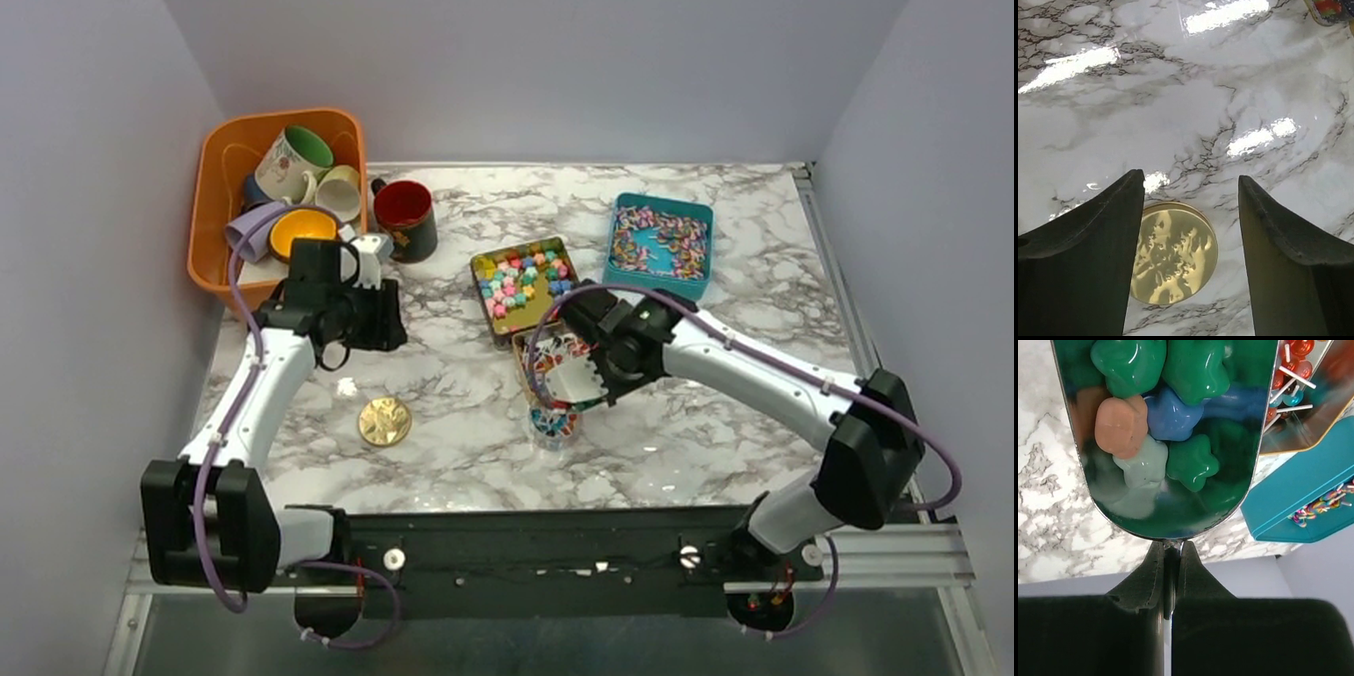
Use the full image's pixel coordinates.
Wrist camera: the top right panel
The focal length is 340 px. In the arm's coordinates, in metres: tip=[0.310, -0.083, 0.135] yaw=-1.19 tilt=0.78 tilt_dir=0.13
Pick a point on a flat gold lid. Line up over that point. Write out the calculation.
Flat gold lid: at (1175, 254)
Going straight down, the gripper lands at: (1158, 145)
Gap right in the picture ≈ 0.012 m
Gap up in the picture ≈ -0.087 m
Picture right, in the arm's axes = (cos(yaw), sin(yaw)) = (cos(-1.19), sin(-1.19)) = (0.372, -0.928)
Picture up, in the arm's axes = (-sin(yaw), cos(yaw)) = (0.928, 0.372)
Move = gap right · picture right + gap up · picture up = 0.012 · (0.372, -0.928) + (-0.087) · (0.928, 0.372) = (-0.076, -0.043) m
Goal = tip + move = (0.310, -0.083) + (-0.076, -0.043) = (0.234, -0.126) m
Distance to move = √((-0.076)² + (-0.043)²) = 0.087 m
Already lined up (within 0.02 m)? 0.087 ≥ 0.02, so no
